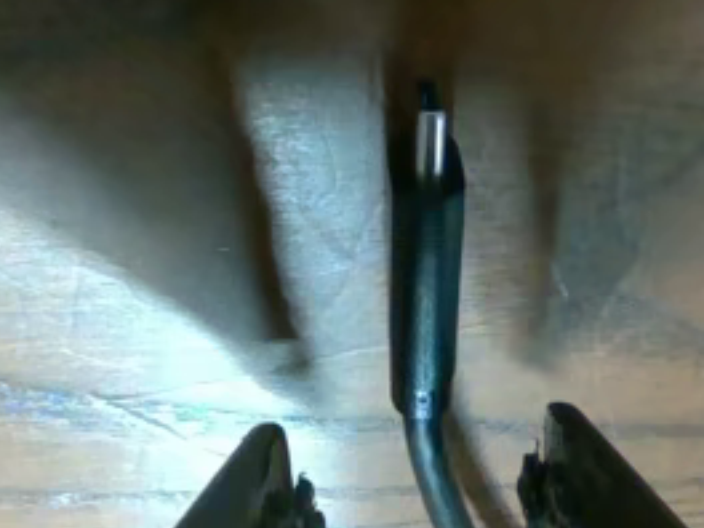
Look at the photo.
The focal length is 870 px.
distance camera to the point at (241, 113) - 8 cm.
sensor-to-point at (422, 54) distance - 8 cm.
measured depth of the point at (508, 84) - 8 cm.
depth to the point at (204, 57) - 7 cm.
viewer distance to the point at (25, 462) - 11 cm.
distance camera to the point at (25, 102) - 8 cm.
